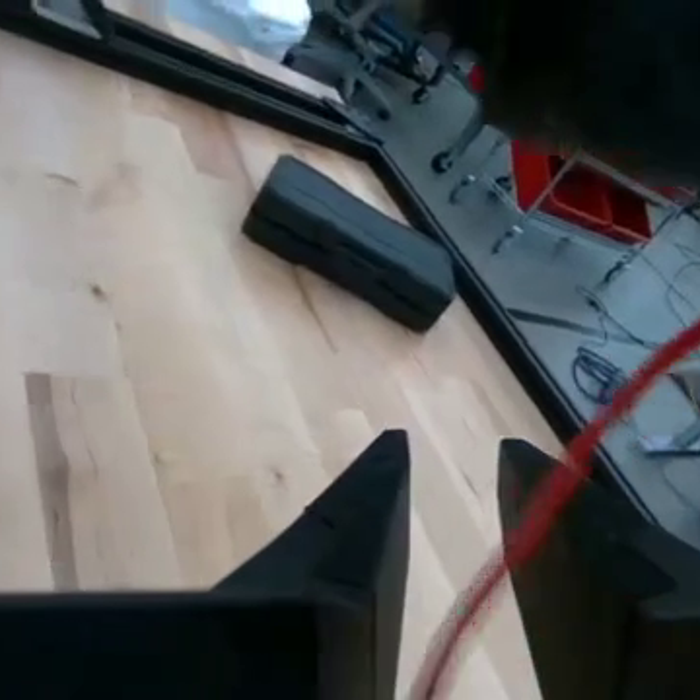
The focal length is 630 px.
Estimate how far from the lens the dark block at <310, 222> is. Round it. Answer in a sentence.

Seen from the camera, the dark block at <310, 222> lies at a depth of 0.43m.

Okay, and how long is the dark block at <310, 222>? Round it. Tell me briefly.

End to end, the dark block at <310, 222> spans about 0.15m.

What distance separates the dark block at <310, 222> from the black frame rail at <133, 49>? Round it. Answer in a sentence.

Measured in 3D, the distance from the dark block at <310, 222> to the black frame rail at <133, 49> is 0.23m.

